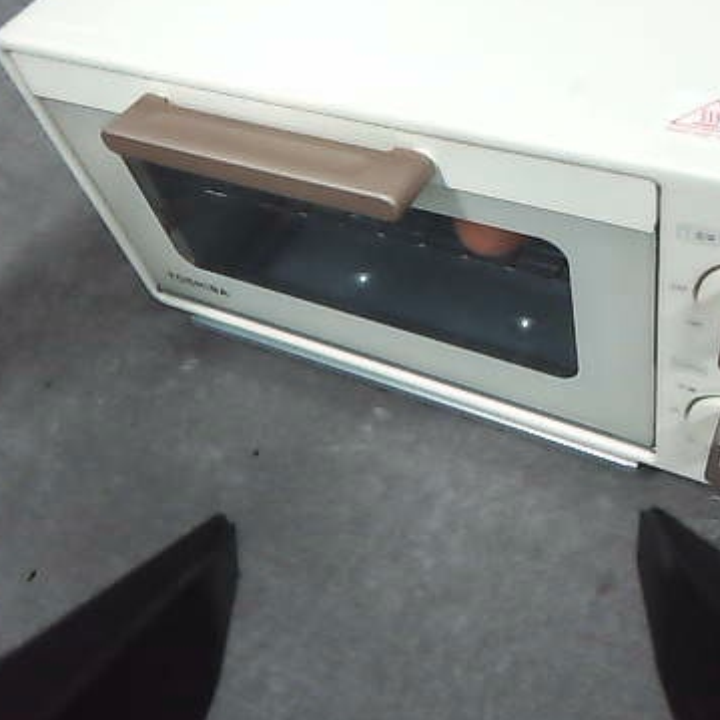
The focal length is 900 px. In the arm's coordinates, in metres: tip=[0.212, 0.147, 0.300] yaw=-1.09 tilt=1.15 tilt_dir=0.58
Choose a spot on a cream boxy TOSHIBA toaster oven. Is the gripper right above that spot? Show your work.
Cream boxy TOSHIBA toaster oven: pixel (440, 69)
Going straight down, the gripper lands: below the picture
Gap right in the picture ≈ -0.011 m
Gap up in the picture ≈ 0.220 m
Picture right, in the arm's axes = (cos(yaw), sin(yaw)) = (cos(-1.09), sin(-1.09)) = (0.462, -0.887)
Picture up, in the arm's axes = (-sin(yaw), cos(yaw)) = (0.887, 0.462)
Move = gap right × picture right + gap up × picture up = -0.011 × (0.462, -0.887) + 0.220 × (0.887, 0.462) = (0.190, 0.111) m
New position = tip + move = (0.212, 0.147) + (0.190, 0.111) = (0.402, 0.258) m
Distance to move = √(0.190² + 0.111²) = 0.220 m
Lined up (within 0.02 m)? 0.220 ≥ 0.02, so no
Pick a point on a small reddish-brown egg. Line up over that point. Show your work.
Small reddish-brown egg: pixel (484, 237)
Going straight down, the gripper lands: below the picture
Gap right in the picture ≈ -0.008 m
Gap up in the picture ≈ 0.209 m
Picture right, in the arm's axes = (cos(yaw), sin(yaw)) = (cos(-1.09), sin(-1.09)) = (0.462, -0.887)
Picture up, in the arm's axes = (-sin(yaw), cos(yaw)) = (0.887, 0.462)
Move = gap right × picture right + gap up × picture up = -0.008 × (0.462, -0.887) + 0.209 × (0.887, 0.462) = (0.182, 0.104) m
New position = tip + move = (0.212, 0.147) + (0.182, 0.104) = (0.394, 0.251) m
Distance to move = √(0.182² + 0.104²) = 0.210 m
Lined up before moving (within 0.02 m)? 0.210 ≥ 0.02, so no
